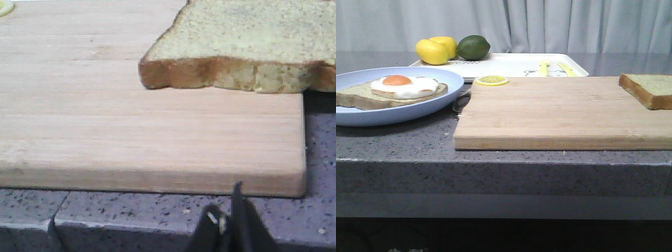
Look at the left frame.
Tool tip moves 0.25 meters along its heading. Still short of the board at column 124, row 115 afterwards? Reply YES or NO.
NO
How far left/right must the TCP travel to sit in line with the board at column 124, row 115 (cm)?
6 left
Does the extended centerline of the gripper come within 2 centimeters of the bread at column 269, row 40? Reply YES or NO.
NO
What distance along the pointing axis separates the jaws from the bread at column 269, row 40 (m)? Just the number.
0.16
